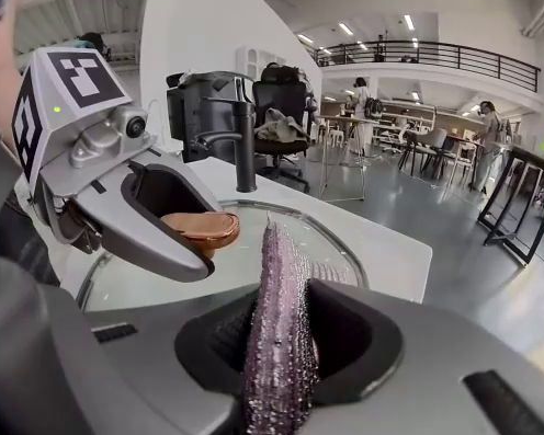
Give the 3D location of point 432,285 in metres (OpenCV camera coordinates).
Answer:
(0.787, 0.378, 0.582)

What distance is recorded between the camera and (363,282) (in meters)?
0.142

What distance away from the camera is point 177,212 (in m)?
0.144

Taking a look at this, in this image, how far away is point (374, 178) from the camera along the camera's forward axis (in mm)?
1819

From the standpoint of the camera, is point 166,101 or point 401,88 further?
point 401,88

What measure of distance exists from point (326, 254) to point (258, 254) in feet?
0.266

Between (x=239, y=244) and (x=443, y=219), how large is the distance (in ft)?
5.585

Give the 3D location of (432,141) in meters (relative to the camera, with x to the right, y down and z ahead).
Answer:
(2.152, -0.978, 1.451)

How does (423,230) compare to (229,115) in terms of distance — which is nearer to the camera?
(423,230)

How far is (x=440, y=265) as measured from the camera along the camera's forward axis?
658 millimetres

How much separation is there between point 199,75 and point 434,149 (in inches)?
119.23

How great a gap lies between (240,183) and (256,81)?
5.128 feet

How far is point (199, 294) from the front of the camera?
16.1cm

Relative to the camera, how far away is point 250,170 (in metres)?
0.325

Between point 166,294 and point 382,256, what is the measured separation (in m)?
0.240

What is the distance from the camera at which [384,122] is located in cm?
327.2

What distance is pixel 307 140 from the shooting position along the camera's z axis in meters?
1.194

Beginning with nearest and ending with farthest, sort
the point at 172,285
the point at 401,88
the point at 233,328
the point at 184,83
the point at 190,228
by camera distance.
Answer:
1. the point at 233,328
2. the point at 190,228
3. the point at 172,285
4. the point at 184,83
5. the point at 401,88

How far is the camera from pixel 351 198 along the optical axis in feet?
4.504

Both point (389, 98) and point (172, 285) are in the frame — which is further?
point (389, 98)

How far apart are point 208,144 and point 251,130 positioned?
0.090 meters

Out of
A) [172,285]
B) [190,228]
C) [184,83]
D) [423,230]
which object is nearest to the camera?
[190,228]

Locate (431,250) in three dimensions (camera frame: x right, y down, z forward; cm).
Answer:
(20.9, 5.1, 16.0)
